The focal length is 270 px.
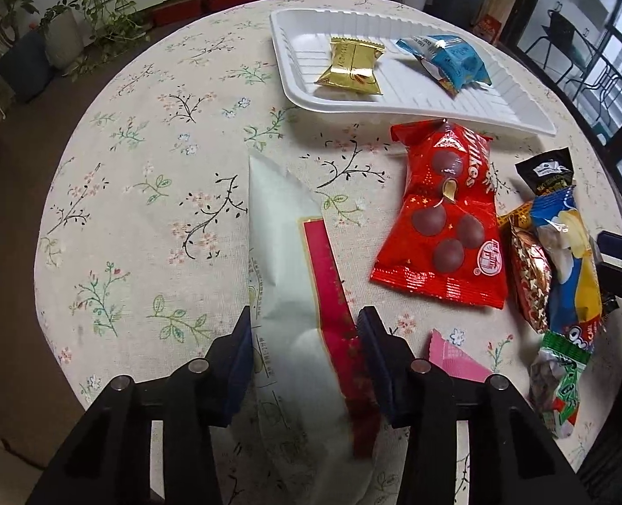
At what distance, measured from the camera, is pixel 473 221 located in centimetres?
12.0

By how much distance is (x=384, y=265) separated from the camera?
131 mm

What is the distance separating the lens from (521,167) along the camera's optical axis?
15.8cm

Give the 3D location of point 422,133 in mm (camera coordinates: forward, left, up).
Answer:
(137, -64, 68)

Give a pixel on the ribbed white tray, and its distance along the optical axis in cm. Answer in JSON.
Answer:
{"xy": [406, 95], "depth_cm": 19.7}

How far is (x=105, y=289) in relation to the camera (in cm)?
12.4

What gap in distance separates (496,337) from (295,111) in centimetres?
20.3

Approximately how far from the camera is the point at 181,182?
0.15 metres

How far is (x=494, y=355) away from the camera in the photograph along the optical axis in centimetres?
12.4

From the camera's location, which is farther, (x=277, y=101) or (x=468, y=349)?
(x=277, y=101)

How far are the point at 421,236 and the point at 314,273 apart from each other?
0.06 meters

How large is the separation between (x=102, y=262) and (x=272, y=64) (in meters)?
0.22

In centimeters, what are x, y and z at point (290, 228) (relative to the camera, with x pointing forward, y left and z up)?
(10.9, 0.8, 1.0)

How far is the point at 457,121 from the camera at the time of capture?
0.511 feet

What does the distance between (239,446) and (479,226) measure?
160 millimetres

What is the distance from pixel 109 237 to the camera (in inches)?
5.34

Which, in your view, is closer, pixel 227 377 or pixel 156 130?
pixel 227 377

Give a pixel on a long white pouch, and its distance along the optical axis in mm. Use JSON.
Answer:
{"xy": [286, 280], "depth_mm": 104}

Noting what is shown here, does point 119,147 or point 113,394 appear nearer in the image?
point 113,394
